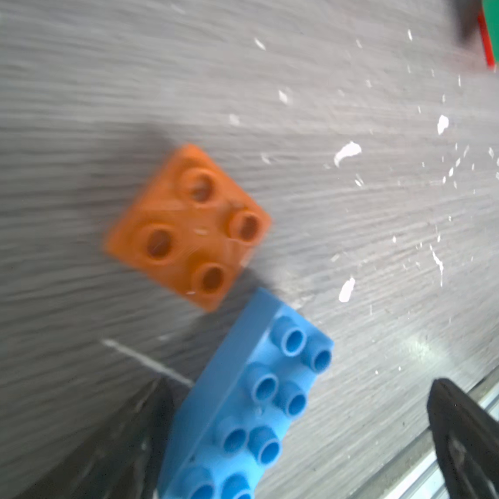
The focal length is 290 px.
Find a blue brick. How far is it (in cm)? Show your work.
Pixel: (244, 404)
Endpoints: (195, 385), (283, 438)
Size in pixels = √((283 − 195)² + (438 − 385)²) = 103 px
Physical size ≈ 3.4 cm
Depth = focal length × physical size / size in pixels = 290 × 3.4 / 103 = 9.6 cm
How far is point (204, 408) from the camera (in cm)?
9.1
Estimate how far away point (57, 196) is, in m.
0.074
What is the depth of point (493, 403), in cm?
27.2
